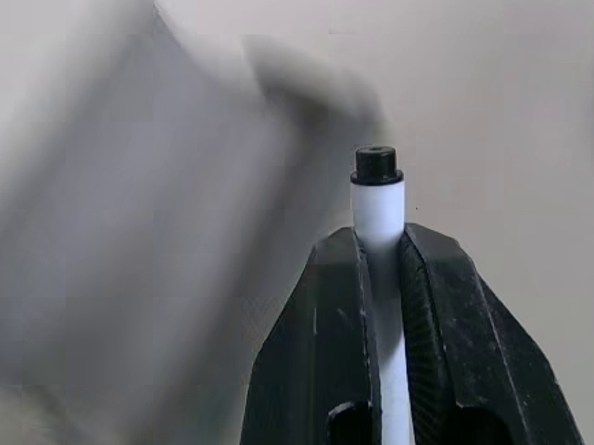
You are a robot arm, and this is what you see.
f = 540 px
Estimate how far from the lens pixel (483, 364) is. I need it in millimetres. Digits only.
62

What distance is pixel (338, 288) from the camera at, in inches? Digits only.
2.9

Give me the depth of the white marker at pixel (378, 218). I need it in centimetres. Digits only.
9.1

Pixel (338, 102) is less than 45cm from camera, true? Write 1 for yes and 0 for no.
1

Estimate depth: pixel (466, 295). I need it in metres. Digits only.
0.072

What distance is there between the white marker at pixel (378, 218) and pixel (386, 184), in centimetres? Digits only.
0.6

